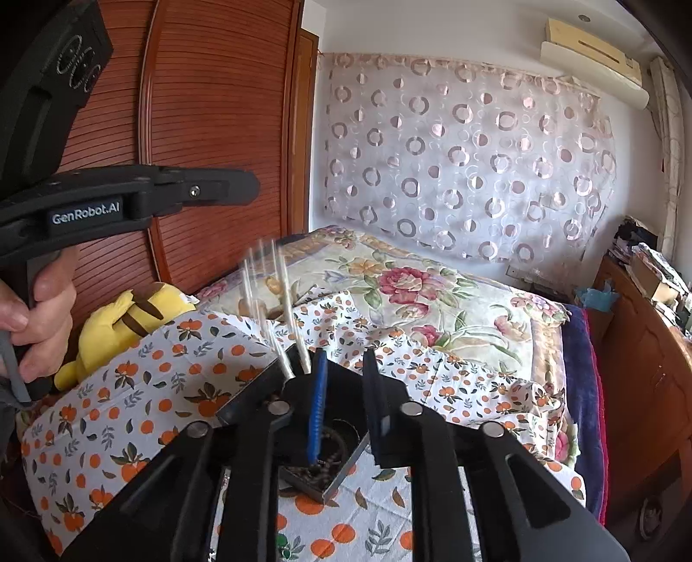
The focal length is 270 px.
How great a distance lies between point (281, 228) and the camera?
1.336m

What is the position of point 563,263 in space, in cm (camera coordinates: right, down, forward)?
(158.2, -20.4, 144.0)

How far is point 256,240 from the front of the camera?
119.9 cm

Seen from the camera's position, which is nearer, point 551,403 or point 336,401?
point 336,401

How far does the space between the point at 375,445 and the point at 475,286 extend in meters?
1.164

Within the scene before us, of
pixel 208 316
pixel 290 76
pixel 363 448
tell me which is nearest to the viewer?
pixel 363 448

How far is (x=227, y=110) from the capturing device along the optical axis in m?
0.775

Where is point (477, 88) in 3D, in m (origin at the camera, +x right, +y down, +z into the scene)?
(0.904, -1.380, 1.245)

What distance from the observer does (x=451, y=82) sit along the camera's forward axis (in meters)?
1.312

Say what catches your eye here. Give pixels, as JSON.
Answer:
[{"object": "orange-print cloth", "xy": [129, 415]}]

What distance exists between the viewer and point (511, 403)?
0.562 m

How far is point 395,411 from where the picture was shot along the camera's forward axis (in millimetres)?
82

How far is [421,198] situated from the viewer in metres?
1.838

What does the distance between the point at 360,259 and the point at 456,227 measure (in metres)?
1.002

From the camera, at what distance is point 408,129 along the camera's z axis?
5.373 feet

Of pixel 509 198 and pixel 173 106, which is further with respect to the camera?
pixel 509 198

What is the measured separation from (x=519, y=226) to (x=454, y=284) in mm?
983

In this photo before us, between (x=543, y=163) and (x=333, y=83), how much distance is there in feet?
5.589
